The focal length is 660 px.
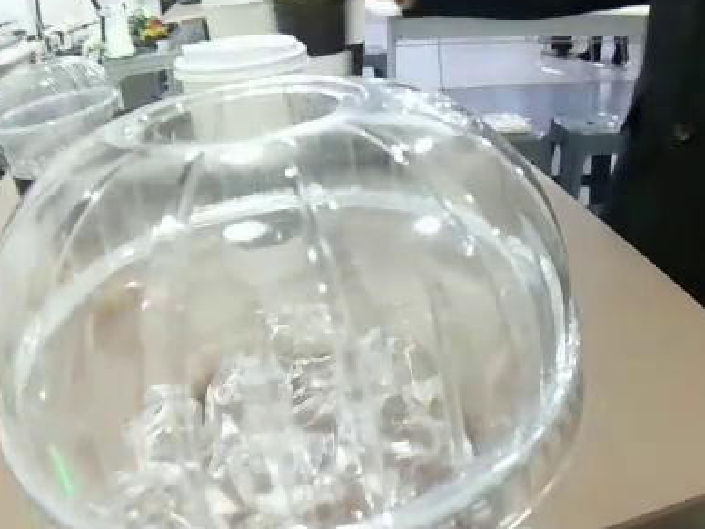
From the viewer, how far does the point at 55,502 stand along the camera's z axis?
0.081m

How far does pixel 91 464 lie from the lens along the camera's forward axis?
0.275 feet

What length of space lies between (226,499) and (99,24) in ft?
8.650

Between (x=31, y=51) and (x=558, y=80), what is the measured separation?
347.8 centimetres

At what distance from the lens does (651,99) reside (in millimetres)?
485

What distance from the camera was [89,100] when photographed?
0.391 meters

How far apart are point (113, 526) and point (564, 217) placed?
0.507 m

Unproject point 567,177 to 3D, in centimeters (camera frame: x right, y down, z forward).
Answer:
(78.1, -32.2, 230.3)

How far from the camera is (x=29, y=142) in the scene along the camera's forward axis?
37.3 cm

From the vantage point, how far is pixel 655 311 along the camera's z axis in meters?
0.403

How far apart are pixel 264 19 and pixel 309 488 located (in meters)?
0.724

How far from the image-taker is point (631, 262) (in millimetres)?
464

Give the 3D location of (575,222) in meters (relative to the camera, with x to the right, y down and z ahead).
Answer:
(0.184, -0.035, 0.525)

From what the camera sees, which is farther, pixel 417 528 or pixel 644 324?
pixel 644 324

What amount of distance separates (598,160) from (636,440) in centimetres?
230.2

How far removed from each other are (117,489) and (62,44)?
2.793 m

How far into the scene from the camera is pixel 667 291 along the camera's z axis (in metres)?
0.424

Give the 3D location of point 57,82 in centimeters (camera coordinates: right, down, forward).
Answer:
(-18.9, -11.6, 38.2)

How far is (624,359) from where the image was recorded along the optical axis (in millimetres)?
364
